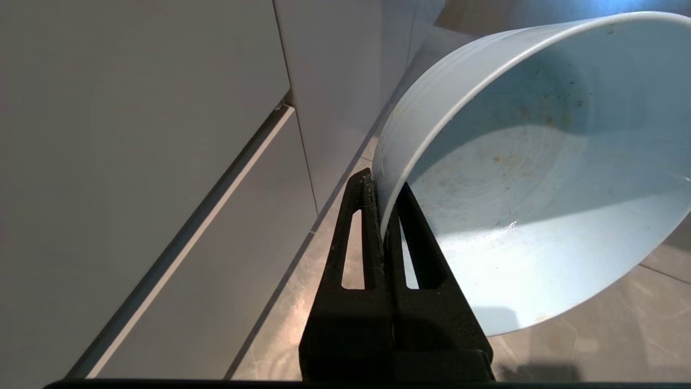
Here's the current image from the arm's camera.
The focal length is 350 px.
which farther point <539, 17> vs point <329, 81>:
point <539, 17>
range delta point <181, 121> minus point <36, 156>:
81mm
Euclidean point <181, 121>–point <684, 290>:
965mm
